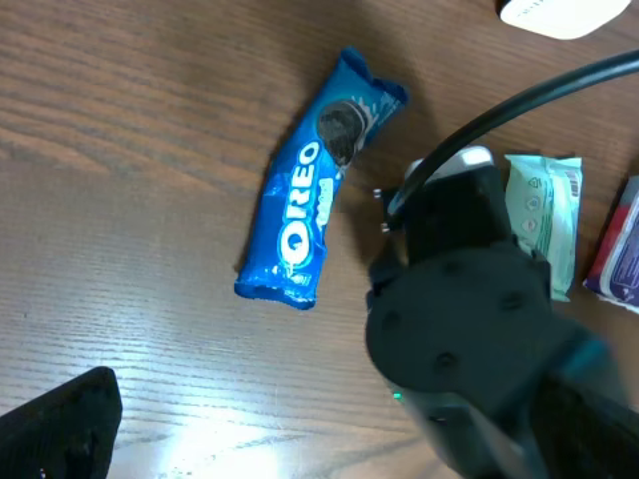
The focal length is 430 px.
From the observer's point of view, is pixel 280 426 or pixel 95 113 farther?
pixel 280 426

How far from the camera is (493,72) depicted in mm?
366

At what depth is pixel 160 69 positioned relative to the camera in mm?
295

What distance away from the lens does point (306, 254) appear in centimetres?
30.3

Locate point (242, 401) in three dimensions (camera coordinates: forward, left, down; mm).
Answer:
(331, 59, 124)

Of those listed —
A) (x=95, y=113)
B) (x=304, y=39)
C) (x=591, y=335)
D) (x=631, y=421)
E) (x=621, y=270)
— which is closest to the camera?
(x=631, y=421)

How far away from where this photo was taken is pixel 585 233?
40.7 cm

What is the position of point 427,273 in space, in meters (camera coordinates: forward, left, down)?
(0.154, -0.039, 0.012)

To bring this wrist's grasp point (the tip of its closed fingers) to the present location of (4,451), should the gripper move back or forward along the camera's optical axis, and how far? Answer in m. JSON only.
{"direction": "back", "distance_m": 0.032}

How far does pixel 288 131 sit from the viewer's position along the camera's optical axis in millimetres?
323

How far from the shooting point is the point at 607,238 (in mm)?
405

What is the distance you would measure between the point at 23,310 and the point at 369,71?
0.981ft

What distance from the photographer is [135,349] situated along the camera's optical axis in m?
0.31

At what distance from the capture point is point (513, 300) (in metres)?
0.13

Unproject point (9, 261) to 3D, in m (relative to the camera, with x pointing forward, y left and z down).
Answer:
(0.281, 0.202, 0.014)

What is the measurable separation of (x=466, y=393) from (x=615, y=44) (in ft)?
1.41

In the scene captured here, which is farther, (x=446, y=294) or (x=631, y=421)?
(x=446, y=294)

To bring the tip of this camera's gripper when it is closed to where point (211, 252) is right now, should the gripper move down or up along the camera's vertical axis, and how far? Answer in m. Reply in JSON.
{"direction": "up", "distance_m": 0.025}

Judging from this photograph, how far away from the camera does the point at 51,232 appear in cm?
28.6

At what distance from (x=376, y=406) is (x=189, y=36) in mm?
319

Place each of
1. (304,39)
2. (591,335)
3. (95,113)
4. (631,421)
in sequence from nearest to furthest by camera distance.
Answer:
(631,421)
(591,335)
(95,113)
(304,39)

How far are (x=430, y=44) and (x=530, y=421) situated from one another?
0.32m

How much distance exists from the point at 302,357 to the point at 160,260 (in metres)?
0.13

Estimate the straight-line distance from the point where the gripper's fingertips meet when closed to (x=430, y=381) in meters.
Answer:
0.04

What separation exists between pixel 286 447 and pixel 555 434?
298 mm

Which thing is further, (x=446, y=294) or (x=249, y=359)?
(x=249, y=359)

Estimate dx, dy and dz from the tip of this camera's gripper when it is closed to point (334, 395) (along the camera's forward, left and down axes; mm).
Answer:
(256, -13, 93)
